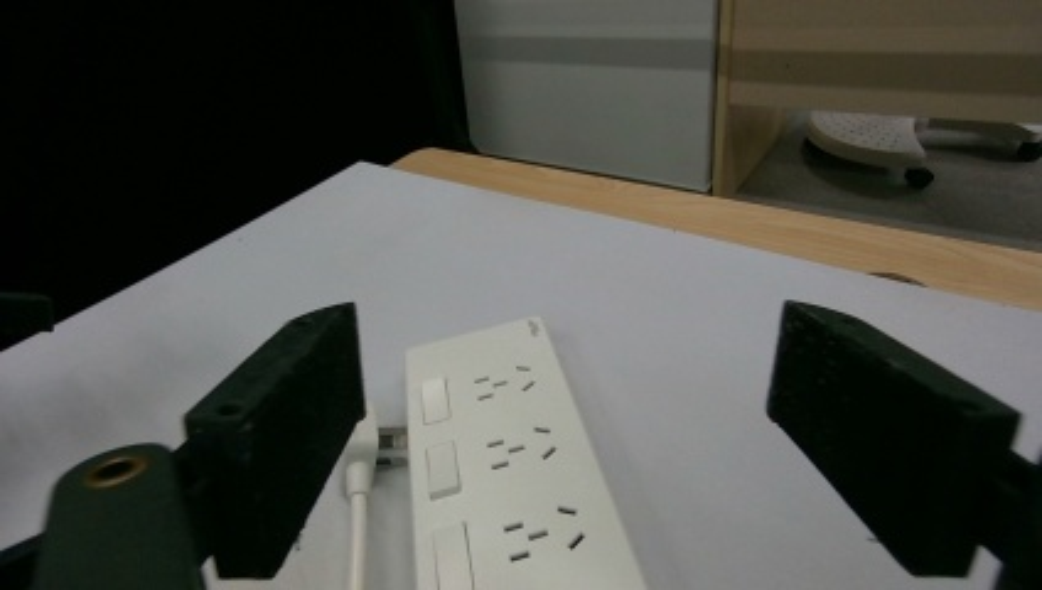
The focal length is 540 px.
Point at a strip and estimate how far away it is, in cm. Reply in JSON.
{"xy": [512, 473], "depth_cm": 24.0}
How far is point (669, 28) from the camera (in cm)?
130.8
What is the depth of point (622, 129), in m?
1.511
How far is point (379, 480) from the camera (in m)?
0.278
